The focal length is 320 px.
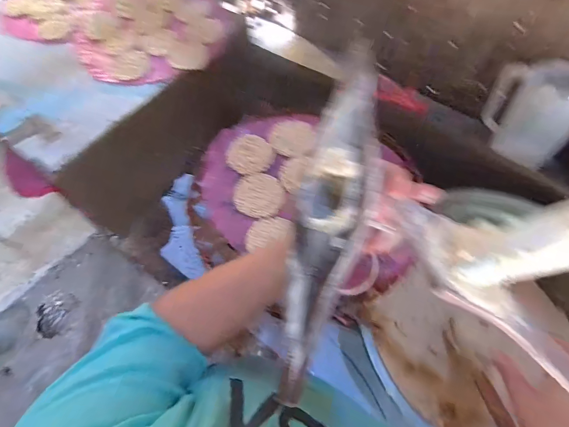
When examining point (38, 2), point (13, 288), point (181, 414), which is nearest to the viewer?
point (181, 414)

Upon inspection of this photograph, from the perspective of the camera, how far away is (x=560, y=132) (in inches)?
23.20

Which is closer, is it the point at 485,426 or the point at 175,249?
the point at 485,426

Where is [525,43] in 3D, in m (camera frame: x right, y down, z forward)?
(0.443, -0.312, 0.585)

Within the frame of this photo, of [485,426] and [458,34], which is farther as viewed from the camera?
[458,34]

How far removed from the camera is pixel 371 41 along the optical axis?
77.7 centimetres

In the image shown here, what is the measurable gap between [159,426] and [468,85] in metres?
0.828

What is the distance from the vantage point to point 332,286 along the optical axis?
0.691ft

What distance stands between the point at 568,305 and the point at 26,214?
167.9 cm

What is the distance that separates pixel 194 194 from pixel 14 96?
0.471m

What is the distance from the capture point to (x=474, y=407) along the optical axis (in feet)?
1.588

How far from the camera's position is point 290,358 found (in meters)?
0.211

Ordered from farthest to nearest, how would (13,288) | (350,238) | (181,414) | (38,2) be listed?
(13,288) → (38,2) → (181,414) → (350,238)

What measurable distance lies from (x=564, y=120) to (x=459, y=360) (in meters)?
0.470

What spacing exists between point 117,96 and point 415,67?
2.277 feet

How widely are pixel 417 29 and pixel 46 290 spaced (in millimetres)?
1731

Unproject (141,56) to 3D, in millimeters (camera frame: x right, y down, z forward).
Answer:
(-282, -311, 630)

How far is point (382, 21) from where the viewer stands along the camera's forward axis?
2.377ft

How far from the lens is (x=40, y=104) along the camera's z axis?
66.8 centimetres

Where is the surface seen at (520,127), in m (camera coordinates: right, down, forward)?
(0.478, -0.175, 0.646)

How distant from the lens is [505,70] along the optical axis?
0.577m

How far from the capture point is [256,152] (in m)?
0.577

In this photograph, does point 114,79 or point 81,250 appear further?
point 81,250
